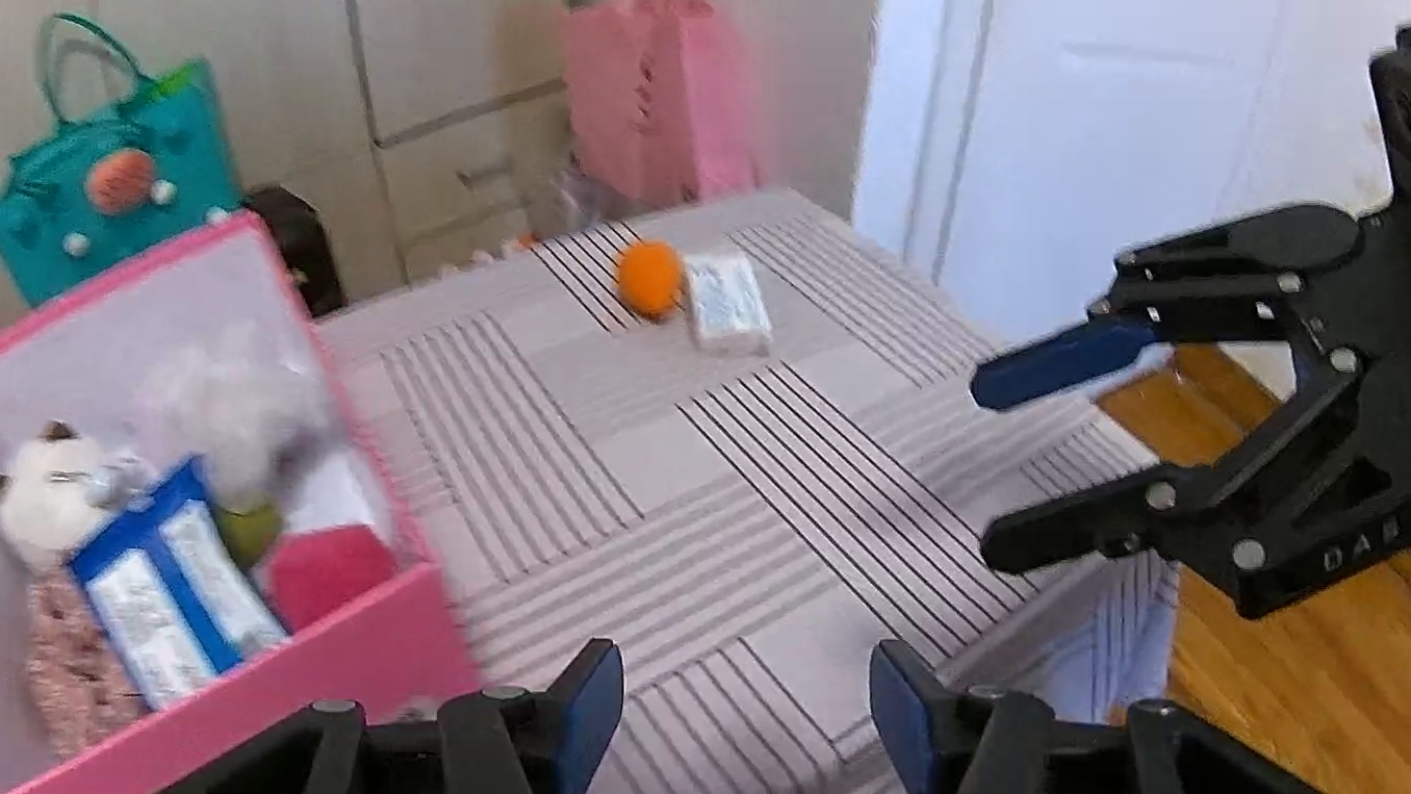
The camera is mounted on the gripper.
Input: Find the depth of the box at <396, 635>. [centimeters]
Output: Somewhere near 20.3 cm.
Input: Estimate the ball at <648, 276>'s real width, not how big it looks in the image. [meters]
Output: Looks like 0.042 m.
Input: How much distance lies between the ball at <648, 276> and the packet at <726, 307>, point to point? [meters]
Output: Straight line: 0.052 m.
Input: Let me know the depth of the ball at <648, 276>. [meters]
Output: Roughly 0.457 m from the viewpoint.
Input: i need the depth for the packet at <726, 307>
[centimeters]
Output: Around 45.0 cm.
